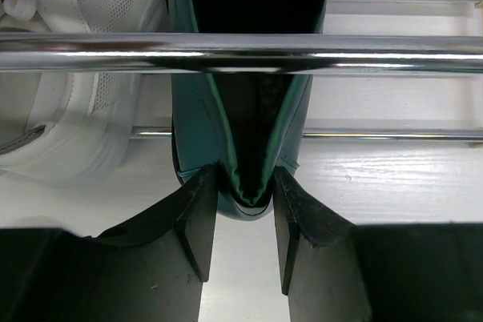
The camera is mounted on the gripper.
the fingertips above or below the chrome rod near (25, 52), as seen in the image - Below.
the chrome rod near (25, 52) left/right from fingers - 2.0 inches to the left.
